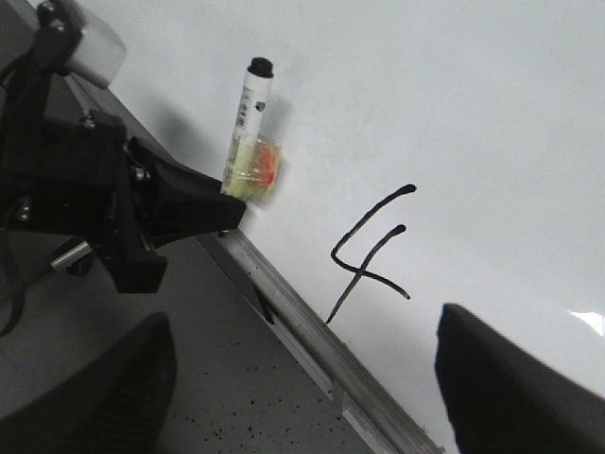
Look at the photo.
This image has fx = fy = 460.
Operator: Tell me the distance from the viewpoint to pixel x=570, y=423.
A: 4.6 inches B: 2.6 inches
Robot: B
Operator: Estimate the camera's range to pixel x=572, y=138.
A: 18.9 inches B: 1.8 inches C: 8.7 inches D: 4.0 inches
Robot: C
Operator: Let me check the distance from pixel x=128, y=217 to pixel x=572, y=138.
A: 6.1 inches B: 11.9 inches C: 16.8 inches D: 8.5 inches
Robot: D
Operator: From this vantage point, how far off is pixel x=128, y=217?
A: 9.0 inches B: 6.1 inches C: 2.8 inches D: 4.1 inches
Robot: A
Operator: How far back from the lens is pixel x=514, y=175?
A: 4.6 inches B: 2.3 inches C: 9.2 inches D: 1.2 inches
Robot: C
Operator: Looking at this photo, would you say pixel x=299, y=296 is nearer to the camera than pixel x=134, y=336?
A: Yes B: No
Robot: B
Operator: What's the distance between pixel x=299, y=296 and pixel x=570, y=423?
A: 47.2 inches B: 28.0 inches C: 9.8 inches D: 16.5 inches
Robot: C
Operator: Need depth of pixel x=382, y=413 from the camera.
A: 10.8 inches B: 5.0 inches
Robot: A
